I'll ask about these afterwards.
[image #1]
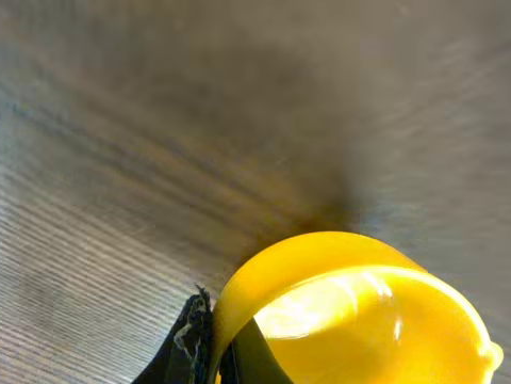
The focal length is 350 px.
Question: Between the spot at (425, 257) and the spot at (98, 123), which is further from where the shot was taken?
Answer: spot at (425, 257)

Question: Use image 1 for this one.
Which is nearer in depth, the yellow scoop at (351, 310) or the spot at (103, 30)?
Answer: spot at (103, 30)

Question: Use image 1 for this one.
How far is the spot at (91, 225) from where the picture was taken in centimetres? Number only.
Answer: 10.0

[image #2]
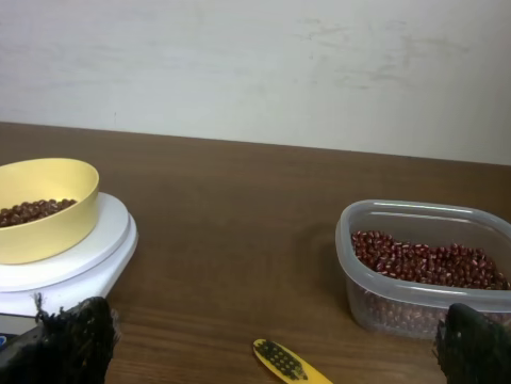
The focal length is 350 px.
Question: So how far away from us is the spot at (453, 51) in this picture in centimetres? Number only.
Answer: 50.8

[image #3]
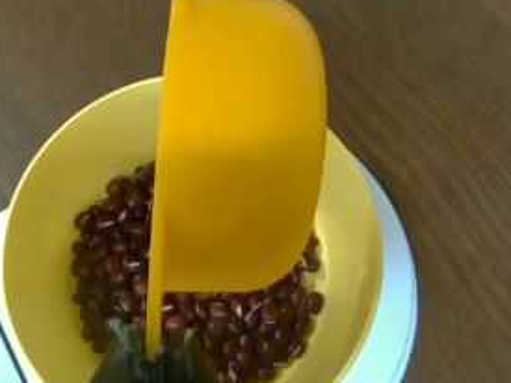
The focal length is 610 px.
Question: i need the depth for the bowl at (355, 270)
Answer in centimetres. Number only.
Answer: 20.4

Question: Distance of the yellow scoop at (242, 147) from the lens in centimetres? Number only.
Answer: 10.7

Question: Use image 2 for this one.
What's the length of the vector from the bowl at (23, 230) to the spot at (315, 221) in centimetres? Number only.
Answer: 29.5

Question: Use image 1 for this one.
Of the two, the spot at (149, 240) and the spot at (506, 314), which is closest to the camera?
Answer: spot at (149, 240)

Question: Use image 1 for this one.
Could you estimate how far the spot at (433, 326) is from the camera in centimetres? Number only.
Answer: 10.6

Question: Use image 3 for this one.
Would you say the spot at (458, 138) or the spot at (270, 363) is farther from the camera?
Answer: spot at (458, 138)

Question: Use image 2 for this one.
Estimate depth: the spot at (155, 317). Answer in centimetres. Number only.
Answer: 30.3

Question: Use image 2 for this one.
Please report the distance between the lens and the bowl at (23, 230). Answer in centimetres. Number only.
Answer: 27.4

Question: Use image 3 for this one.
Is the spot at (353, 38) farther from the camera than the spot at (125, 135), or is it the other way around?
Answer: spot at (353, 38)

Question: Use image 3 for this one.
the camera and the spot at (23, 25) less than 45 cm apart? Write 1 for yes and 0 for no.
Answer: 1

